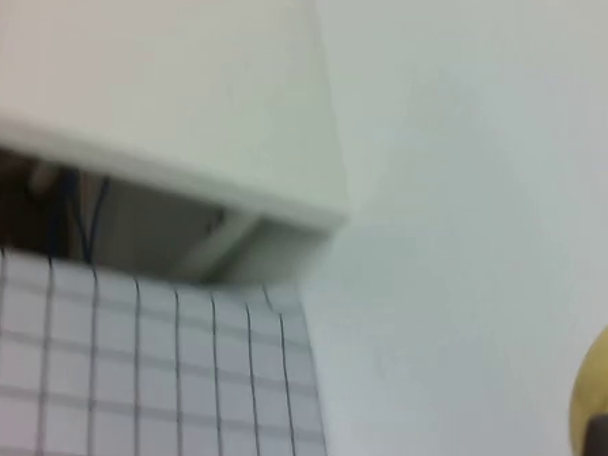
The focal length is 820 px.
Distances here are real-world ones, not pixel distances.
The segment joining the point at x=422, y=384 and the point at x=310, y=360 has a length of 184 mm.
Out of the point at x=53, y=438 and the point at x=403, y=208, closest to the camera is the point at x=53, y=438.
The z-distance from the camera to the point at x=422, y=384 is 702 mm.
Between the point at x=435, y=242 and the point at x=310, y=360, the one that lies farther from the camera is the point at x=310, y=360.
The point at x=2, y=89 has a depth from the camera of 695 mm.
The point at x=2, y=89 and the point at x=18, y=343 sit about 212 mm from each other.
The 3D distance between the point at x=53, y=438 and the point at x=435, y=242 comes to 355 mm.
